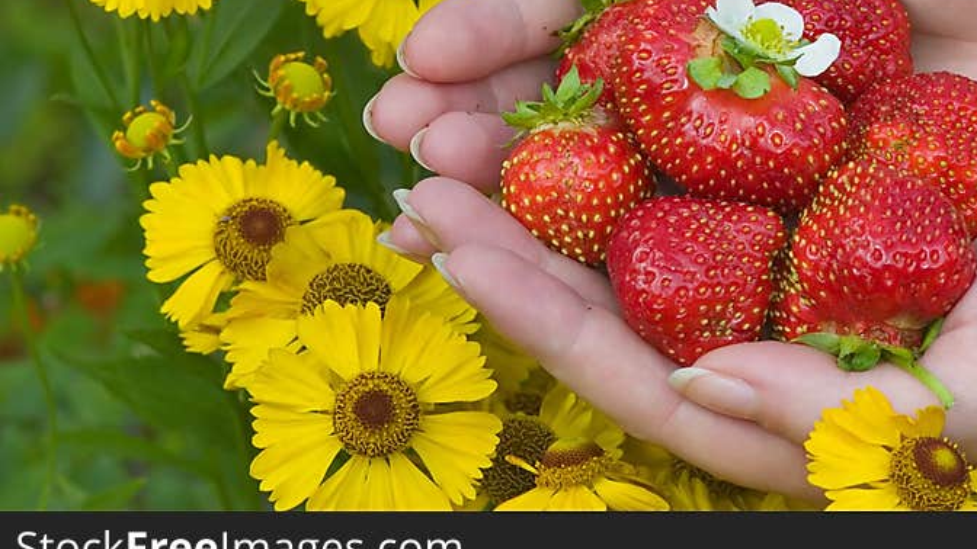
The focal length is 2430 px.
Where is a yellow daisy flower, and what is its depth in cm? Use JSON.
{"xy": [326, 279], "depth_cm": 46.6}
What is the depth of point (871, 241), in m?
0.454
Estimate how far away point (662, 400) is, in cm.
44.8
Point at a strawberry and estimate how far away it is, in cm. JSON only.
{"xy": [874, 267], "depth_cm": 45.3}
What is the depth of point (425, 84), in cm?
49.7
